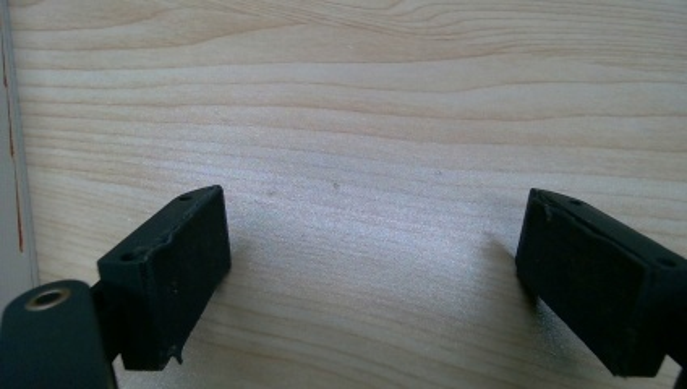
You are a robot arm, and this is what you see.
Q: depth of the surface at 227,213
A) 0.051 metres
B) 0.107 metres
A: B
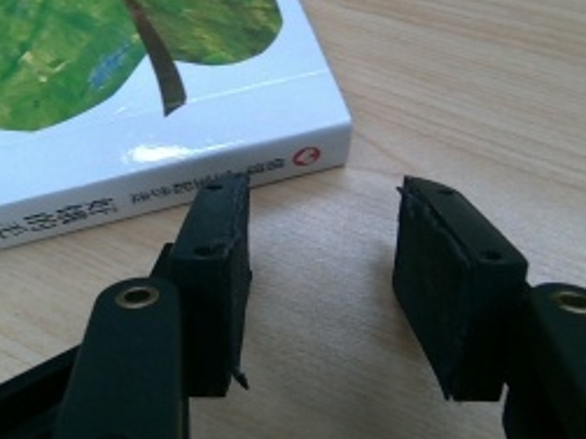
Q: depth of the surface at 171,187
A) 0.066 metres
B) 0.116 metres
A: B
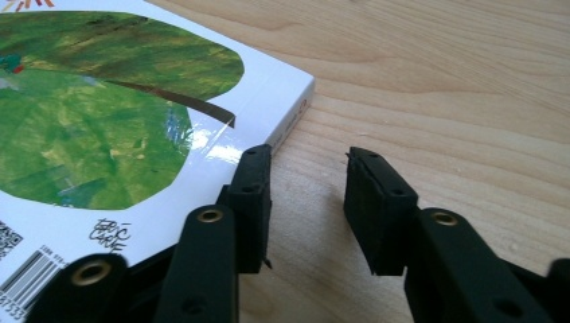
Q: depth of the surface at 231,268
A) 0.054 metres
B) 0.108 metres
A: A
